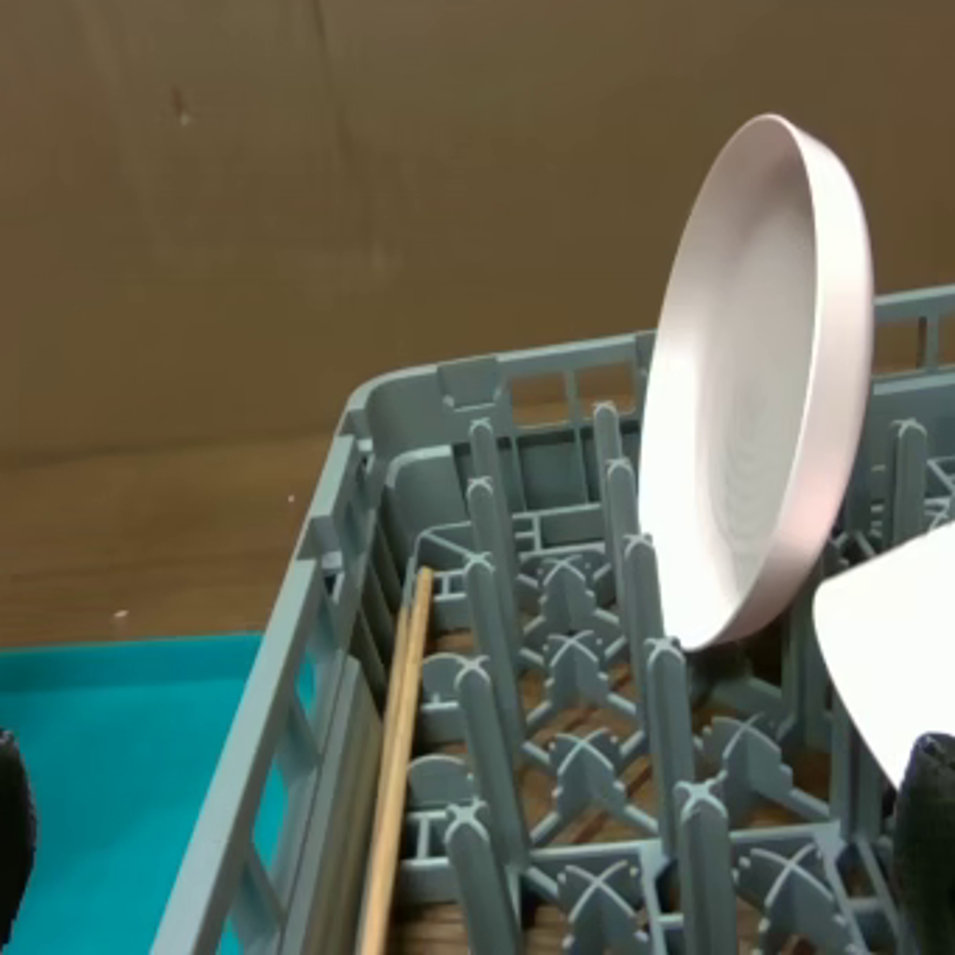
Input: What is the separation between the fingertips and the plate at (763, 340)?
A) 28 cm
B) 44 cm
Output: A
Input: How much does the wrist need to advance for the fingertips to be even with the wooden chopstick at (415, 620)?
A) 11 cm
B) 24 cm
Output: B
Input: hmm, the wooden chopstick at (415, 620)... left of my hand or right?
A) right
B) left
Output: B
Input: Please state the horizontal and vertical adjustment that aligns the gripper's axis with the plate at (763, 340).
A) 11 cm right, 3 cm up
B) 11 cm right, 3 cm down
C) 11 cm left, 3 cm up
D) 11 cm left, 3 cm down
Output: B
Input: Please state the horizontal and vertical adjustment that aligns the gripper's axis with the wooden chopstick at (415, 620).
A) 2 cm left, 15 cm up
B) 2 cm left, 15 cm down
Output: B
